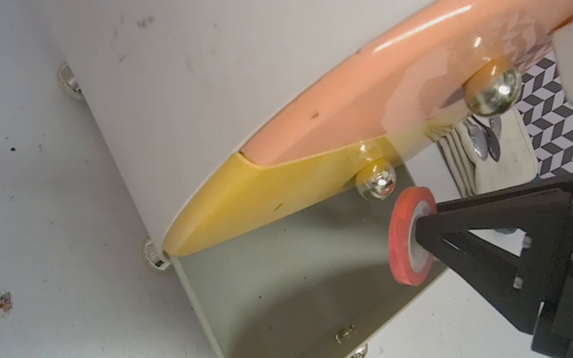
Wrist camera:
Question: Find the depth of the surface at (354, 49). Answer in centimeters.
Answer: 11.2 centimeters.

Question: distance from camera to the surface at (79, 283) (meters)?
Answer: 0.240 meters.

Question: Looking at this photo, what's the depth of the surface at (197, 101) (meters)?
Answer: 0.133 meters.

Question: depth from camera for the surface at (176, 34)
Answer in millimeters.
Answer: 135 millimeters.

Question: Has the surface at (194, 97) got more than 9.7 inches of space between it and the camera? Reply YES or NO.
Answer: NO.

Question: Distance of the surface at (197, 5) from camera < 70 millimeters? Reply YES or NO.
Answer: NO.

